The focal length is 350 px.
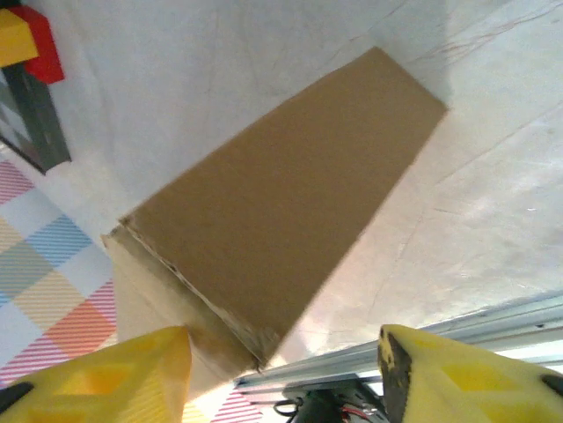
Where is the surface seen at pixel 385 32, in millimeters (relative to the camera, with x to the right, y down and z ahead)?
(54, -90, 172)

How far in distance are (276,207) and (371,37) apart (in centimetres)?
12.4

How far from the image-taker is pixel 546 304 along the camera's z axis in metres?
0.209

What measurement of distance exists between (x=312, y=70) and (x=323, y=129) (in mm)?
93

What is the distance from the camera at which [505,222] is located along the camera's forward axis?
7.64 inches

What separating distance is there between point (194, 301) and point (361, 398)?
394 millimetres

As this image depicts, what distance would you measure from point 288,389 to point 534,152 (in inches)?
19.52

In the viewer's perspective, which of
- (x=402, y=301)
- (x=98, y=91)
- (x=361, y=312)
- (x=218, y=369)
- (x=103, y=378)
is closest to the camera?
(x=103, y=378)

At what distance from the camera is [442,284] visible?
0.247 meters

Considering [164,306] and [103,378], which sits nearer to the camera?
[103,378]

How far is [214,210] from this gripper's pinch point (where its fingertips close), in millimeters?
41

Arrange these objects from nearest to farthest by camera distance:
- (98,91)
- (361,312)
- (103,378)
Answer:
(103,378)
(361,312)
(98,91)

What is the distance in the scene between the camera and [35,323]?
63.6 centimetres

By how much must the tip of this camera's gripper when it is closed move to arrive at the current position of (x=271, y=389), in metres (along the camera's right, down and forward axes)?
(-0.012, 0.273, 0.509)

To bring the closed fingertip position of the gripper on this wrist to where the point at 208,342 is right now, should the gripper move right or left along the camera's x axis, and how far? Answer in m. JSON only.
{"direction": "left", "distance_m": 0.019}

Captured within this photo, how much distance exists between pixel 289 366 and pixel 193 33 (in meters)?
0.435

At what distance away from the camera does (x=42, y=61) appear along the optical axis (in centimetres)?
34.6

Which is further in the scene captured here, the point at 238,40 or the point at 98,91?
the point at 98,91

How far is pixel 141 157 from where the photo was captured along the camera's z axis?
38.2 cm

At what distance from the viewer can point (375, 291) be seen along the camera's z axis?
29.2 cm

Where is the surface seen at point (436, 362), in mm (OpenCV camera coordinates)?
(32, 30, 69)

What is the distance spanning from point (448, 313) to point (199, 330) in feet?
0.757

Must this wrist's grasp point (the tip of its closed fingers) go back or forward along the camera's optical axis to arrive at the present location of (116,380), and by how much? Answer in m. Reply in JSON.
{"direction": "back", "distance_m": 0.022}

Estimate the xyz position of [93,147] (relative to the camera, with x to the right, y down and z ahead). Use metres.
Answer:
(-0.233, -0.082, 0.435)

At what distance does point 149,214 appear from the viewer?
9.1 cm

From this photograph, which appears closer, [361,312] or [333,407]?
[361,312]

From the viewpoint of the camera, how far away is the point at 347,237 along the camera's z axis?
0.110 m
